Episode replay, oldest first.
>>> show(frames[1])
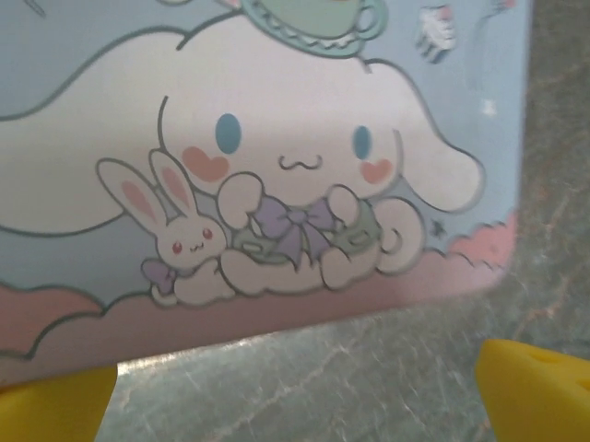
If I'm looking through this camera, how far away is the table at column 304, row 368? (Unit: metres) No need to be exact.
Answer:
around 0.18 m
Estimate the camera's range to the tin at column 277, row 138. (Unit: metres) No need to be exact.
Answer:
around 0.08 m
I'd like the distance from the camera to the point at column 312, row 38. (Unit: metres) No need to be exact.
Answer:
around 0.08 m
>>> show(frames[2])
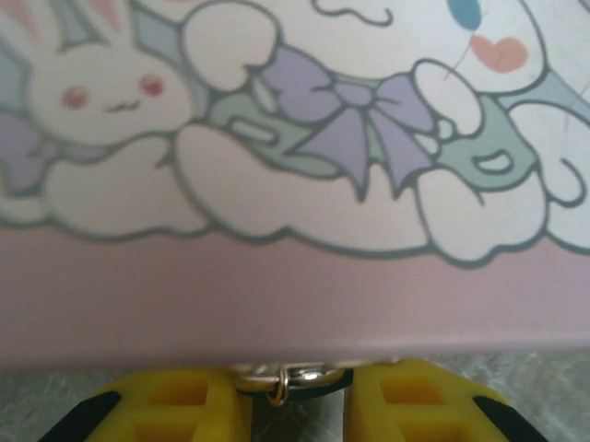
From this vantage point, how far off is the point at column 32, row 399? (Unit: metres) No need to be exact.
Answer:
around 0.09 m
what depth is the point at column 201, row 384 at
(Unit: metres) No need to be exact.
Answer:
around 0.07 m
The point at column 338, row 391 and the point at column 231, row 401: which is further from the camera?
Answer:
the point at column 338, row 391
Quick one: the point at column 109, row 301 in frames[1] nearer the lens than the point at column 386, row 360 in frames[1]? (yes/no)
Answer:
yes
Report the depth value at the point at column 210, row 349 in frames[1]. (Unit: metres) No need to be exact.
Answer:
around 0.16 m
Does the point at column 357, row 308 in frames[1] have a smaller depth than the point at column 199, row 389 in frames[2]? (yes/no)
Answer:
no
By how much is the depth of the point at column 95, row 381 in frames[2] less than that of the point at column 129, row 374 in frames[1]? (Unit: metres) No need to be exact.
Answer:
0.05 m
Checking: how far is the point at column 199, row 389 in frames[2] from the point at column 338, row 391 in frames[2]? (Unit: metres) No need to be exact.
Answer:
around 0.05 m
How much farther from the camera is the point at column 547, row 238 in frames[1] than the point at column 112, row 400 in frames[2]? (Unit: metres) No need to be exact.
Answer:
0.20 m
